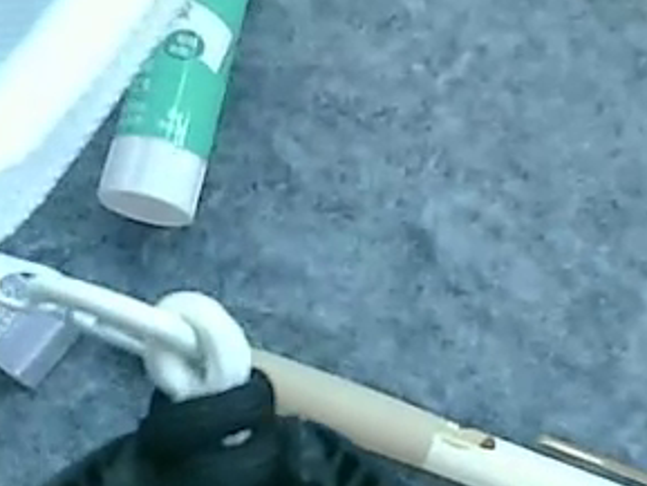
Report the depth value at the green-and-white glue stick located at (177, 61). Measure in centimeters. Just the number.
20.2
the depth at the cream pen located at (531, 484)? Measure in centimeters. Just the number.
19.2
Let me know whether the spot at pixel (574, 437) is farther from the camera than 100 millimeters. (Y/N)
Y
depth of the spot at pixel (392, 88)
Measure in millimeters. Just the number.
221
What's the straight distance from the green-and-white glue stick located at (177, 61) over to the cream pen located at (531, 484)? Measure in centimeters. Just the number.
10.7
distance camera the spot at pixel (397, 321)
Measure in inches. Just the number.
8.1
